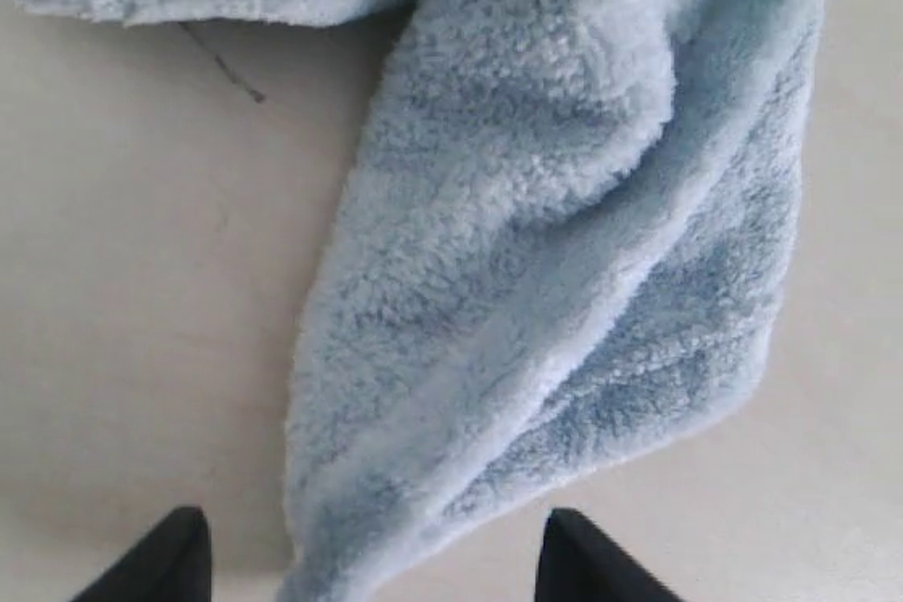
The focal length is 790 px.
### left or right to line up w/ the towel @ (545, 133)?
Right

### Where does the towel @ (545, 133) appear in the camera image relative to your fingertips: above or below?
Above

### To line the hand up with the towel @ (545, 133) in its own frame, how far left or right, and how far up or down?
30 mm right / 59 mm up

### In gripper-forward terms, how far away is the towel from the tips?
46 mm

